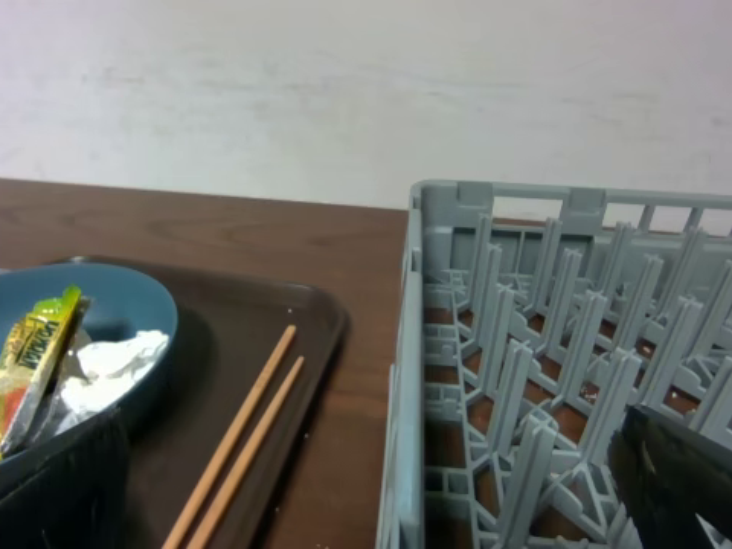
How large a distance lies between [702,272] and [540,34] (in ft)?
0.904

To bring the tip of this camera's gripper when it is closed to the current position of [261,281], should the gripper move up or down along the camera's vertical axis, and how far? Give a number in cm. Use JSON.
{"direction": "up", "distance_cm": 2.8}

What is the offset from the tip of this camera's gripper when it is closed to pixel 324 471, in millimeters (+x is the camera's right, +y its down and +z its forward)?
(-23, 79, 189)

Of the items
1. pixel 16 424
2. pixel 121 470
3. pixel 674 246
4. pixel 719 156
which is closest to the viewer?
pixel 121 470

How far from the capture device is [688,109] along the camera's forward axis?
0.502 m

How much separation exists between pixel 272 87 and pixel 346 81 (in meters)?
0.087

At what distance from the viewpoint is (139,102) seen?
1.956ft

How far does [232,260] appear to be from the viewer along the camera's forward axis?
495 mm

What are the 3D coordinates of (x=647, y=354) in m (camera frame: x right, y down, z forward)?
(0.210, 0.060, 0.369)

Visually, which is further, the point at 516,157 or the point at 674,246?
the point at 516,157

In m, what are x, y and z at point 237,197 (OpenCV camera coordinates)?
(-0.166, -0.099, 0.635)

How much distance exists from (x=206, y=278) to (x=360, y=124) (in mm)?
253

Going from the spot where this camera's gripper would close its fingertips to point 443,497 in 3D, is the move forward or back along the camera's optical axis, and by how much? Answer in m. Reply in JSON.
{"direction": "forward", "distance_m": 0.158}

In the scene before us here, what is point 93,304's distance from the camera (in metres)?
0.381

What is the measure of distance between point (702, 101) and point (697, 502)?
554mm

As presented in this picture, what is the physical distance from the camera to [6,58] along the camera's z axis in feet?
1.963

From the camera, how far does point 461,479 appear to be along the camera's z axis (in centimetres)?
26.7

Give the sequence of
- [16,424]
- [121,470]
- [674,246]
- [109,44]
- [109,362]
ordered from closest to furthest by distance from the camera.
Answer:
[121,470] → [16,424] → [109,362] → [674,246] → [109,44]

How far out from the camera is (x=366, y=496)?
27.1 centimetres

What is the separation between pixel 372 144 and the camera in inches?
22.59

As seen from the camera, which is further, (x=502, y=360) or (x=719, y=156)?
(x=719, y=156)

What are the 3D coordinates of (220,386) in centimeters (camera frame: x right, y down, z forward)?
(-10.1, 7.7, 34.1)

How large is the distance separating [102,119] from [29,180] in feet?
0.527

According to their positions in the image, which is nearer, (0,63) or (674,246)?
(674,246)

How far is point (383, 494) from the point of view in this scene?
235 mm

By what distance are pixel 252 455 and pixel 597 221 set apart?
32.7 centimetres

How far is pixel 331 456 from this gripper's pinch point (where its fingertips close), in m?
0.213
